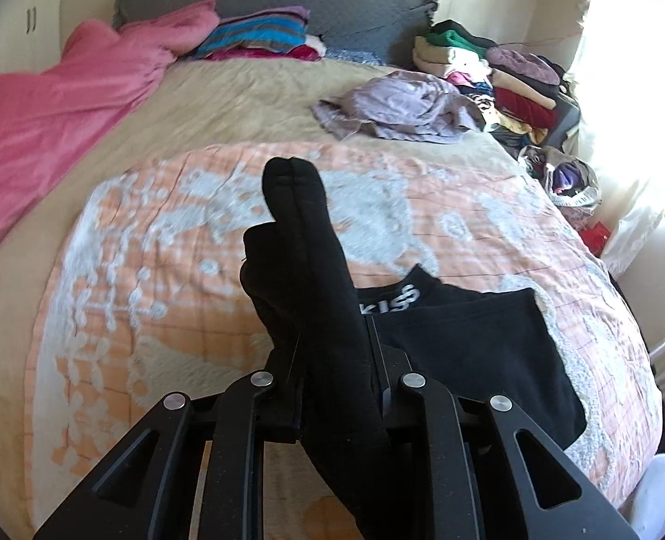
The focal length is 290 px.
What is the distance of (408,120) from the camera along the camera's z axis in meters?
0.626

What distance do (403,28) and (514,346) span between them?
1.943 meters

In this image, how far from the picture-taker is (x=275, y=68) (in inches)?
37.97

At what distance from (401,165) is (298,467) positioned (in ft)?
1.661

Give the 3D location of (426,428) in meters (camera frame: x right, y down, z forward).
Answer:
(0.022, 0.038, 0.057)

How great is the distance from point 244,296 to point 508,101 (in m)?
1.741

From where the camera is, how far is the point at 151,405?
19.0 cm

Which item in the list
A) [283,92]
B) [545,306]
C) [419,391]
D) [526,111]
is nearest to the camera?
[419,391]

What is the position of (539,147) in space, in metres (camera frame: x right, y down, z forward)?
(1.240, -0.723, 1.267)

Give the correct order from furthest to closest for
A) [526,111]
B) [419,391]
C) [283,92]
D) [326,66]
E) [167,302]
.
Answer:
1. [526,111]
2. [326,66]
3. [283,92]
4. [167,302]
5. [419,391]

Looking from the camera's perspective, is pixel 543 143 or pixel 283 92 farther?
pixel 543 143

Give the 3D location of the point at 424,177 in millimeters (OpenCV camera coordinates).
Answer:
(172, -171, 493)

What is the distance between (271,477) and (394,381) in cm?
17.7

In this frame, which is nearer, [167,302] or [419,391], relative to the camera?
[419,391]

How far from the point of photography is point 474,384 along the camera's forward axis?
24.0 centimetres

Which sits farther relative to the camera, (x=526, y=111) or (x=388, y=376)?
(x=526, y=111)

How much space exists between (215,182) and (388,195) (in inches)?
10.49

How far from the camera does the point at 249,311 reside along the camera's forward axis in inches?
10.61

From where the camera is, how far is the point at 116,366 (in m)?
0.199

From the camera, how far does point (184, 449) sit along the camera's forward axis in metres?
0.053

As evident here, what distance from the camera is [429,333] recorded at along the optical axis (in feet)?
0.880

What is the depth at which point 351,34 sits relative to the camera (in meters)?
1.318

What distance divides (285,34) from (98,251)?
141.8 centimetres
